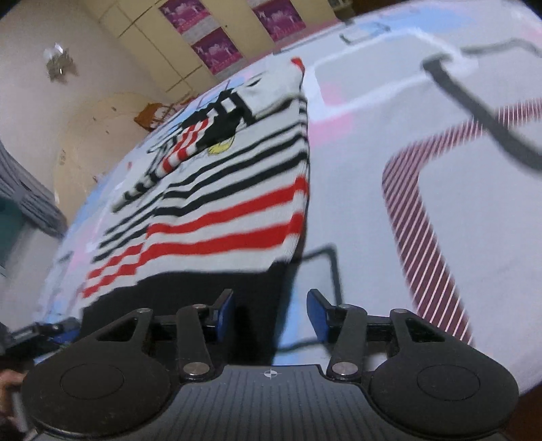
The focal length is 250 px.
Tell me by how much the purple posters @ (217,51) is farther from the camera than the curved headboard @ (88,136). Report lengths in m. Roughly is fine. 0.77
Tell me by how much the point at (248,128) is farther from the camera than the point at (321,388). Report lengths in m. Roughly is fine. 0.30
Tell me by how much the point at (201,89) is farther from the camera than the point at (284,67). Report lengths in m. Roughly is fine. 2.05
